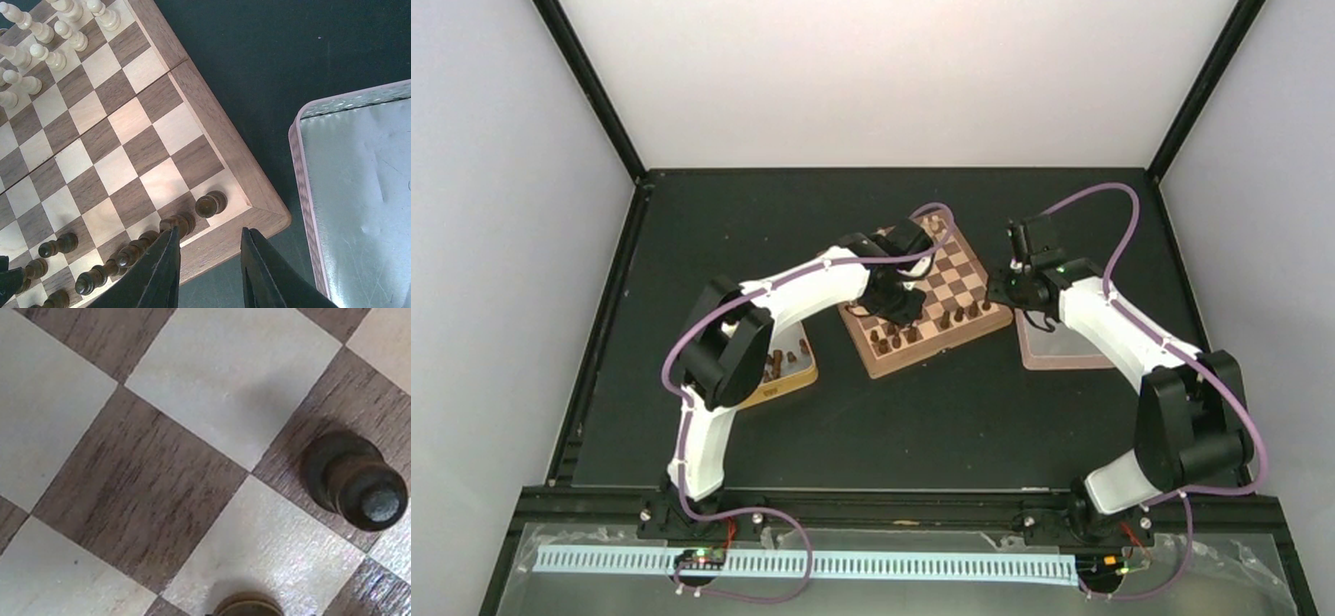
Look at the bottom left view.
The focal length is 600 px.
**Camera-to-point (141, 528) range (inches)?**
4.6

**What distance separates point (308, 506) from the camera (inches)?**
4.6

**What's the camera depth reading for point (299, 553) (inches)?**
4.7

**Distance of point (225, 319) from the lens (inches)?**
4.4

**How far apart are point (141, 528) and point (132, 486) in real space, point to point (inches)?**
0.3

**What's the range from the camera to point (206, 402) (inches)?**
4.5

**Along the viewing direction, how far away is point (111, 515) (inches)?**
4.6

